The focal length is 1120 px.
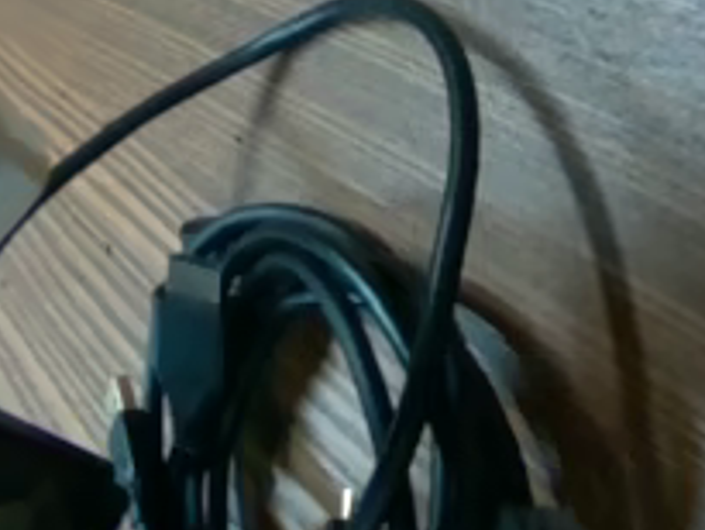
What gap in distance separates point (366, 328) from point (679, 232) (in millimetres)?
72

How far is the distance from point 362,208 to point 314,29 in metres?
0.046

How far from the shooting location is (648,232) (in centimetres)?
20.2

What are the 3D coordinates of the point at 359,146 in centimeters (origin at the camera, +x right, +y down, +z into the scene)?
(0.1, -2.8, 25.7)

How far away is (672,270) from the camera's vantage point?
0.199m

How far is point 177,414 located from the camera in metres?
0.275

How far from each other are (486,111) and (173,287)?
0.087 m

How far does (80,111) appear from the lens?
350 millimetres

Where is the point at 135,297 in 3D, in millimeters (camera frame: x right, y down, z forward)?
(-64, 9, 329)

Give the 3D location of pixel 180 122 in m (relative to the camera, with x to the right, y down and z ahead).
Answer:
(-0.049, -0.040, 0.309)

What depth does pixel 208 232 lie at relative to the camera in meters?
0.267

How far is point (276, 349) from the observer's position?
278mm

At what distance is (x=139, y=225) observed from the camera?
1.073 feet

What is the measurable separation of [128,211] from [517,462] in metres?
0.159

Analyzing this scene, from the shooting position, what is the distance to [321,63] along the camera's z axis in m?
0.265

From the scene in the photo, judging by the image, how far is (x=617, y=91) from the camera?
206 millimetres

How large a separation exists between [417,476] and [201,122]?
119mm
